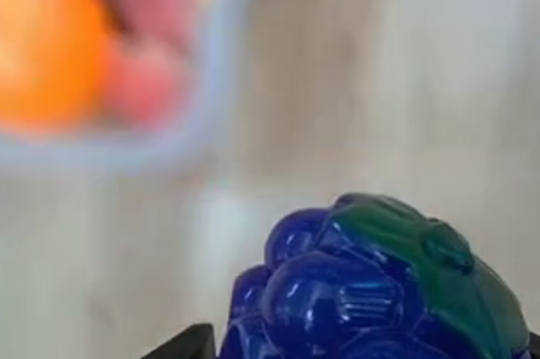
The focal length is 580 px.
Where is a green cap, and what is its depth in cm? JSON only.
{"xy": [441, 259], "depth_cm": 8.6}
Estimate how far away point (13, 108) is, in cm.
15.4
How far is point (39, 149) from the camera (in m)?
0.200
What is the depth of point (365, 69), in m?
0.181
